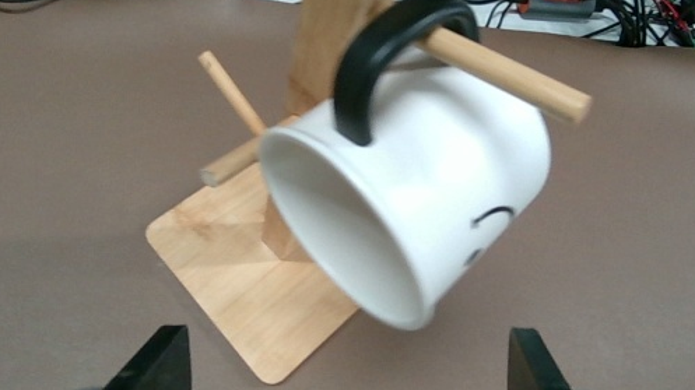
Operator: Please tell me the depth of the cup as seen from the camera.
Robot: Its depth is about 7.3 inches.
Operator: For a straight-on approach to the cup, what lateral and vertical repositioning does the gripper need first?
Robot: Move 0.7 inches to the right and 2.1 inches up to align with the cup.
